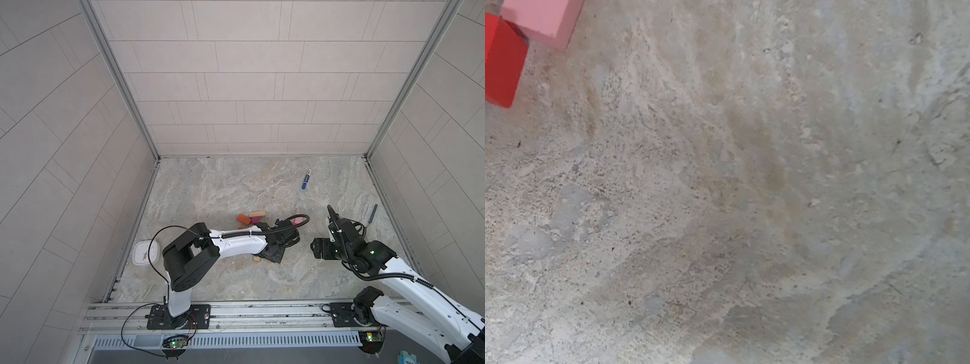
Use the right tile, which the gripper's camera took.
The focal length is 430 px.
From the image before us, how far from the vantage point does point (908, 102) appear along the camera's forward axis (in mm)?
195

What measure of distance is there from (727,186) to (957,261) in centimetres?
9.0

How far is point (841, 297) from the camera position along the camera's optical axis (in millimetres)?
185

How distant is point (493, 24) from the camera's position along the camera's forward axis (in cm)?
15.6

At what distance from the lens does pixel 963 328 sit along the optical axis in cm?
18.8

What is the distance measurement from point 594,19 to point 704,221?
0.100 meters

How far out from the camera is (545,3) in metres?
0.173

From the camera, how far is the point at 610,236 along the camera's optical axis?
0.180 m

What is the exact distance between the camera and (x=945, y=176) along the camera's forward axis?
0.193 m

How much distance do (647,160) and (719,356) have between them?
3.27 inches

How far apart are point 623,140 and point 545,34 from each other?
0.180 feet

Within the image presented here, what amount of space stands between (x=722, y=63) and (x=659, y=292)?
96 millimetres

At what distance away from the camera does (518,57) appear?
0.581ft

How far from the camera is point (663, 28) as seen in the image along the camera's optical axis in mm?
191

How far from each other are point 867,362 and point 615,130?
13.5cm

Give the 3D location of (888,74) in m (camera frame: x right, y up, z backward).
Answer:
(0.060, 0.039, -0.195)

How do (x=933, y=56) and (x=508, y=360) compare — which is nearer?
(x=508, y=360)

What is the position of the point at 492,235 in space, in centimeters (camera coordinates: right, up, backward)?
(-10.9, -2.3, -17.6)

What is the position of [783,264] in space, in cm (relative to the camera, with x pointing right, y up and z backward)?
(2.0, -3.2, -18.5)
